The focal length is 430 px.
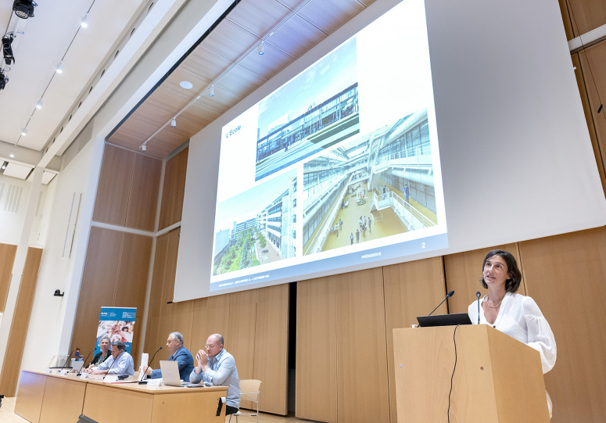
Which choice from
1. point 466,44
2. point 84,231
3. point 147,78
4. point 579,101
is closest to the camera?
point 579,101

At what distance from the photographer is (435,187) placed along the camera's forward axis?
14.0 ft

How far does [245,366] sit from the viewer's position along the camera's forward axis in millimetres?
6449

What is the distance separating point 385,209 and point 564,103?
1908mm

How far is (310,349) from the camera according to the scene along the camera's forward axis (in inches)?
216

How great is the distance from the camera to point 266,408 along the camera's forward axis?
233 inches

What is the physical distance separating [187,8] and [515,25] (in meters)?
4.89

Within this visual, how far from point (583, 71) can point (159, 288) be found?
832 centimetres

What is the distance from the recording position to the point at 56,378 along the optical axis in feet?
16.0

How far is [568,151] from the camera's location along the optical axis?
11.5 ft

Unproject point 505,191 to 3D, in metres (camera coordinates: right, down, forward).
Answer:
(1.82, -0.18, 3.83)

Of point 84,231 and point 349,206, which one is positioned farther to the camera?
point 84,231

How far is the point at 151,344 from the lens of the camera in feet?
29.6

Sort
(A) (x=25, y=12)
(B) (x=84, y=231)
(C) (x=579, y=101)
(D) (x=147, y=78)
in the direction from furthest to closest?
(B) (x=84, y=231) > (D) (x=147, y=78) > (A) (x=25, y=12) > (C) (x=579, y=101)

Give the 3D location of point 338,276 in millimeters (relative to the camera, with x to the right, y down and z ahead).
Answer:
(452, 816, 5363)

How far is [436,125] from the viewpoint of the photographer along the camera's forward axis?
4.38 metres

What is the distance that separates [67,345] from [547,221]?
8.41 m

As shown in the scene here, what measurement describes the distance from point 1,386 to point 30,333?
1240 millimetres

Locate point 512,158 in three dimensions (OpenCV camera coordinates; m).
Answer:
(1.89, -0.48, 3.84)

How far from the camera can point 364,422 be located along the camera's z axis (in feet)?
15.3

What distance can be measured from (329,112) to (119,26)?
460 centimetres

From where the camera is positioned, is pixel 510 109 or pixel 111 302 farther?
pixel 111 302

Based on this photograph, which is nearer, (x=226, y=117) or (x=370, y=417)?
(x=370, y=417)
